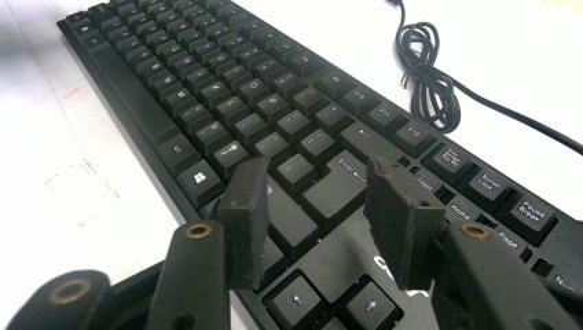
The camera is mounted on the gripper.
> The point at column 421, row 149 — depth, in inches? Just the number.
5.9
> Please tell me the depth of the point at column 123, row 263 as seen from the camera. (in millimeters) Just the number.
140
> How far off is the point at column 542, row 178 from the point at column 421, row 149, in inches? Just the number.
3.0
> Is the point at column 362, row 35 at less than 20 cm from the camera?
no
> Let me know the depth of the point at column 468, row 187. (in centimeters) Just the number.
13.5
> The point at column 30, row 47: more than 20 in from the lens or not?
no
